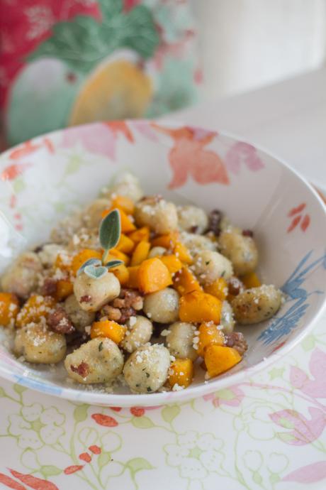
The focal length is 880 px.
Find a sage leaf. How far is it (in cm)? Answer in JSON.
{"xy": [110, 230], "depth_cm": 54.9}
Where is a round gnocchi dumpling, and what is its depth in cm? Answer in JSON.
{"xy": [95, 361], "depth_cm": 52.0}
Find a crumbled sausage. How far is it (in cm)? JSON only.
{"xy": [122, 306], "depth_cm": 54.6}
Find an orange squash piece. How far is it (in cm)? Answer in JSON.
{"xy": [200, 307], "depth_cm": 54.6}
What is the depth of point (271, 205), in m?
0.625
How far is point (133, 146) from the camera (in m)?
0.674
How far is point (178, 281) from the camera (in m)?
0.572
